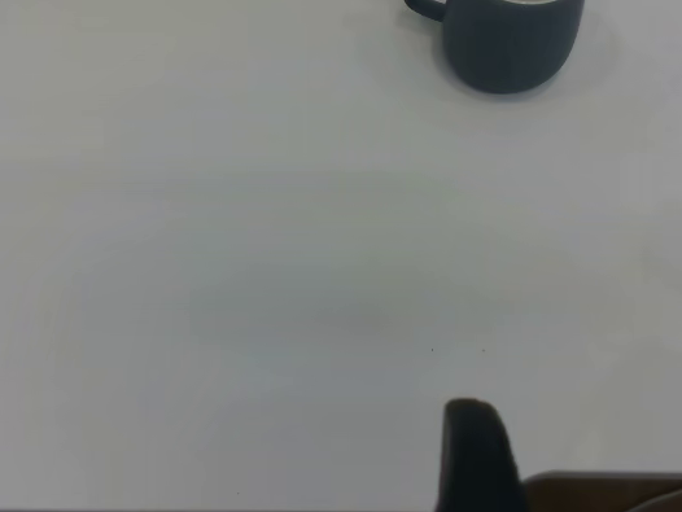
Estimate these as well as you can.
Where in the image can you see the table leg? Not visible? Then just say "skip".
skip
Locate a grey cup and estimate the distance from the camera (cm). Not visible? Then just say "skip".
[516, 12], 49.9 cm
Where along the depth axis is point [375, 117], counting from the camera? Tell me briefly.
56.8 cm.
Would point [197, 42] be farther from the viewpoint than point [628, 412]? Write 1 for yes and 0 for no.
1
